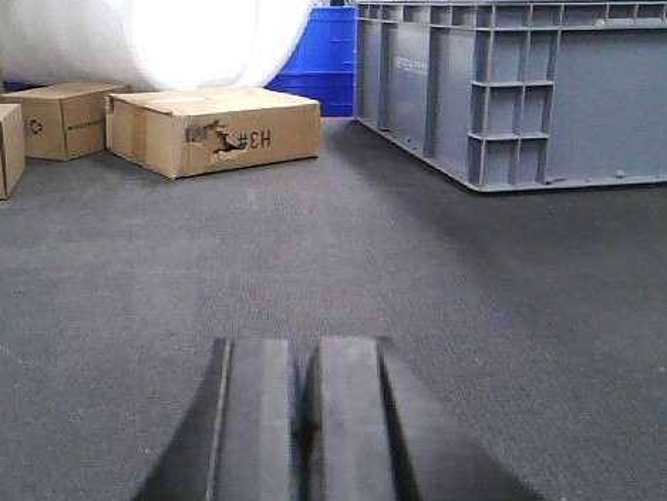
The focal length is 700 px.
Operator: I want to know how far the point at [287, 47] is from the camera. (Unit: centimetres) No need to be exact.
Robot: 137 centimetres, roughly.
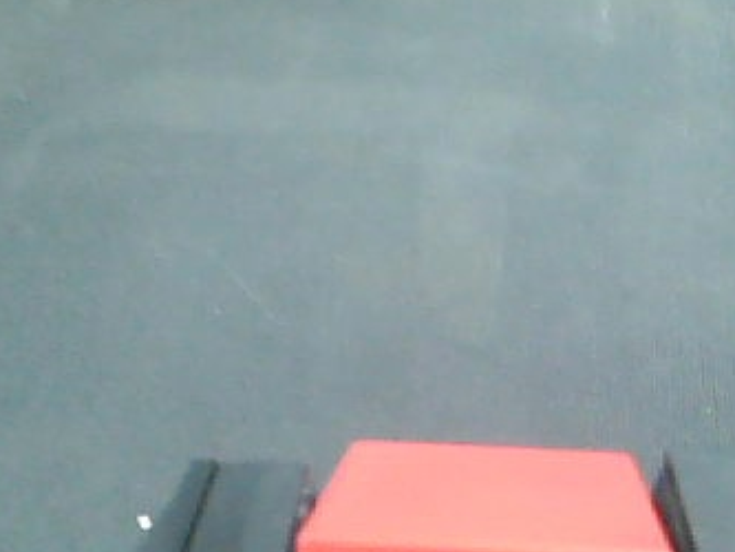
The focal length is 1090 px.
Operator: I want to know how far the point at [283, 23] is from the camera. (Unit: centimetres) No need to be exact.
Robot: 78 centimetres, roughly.
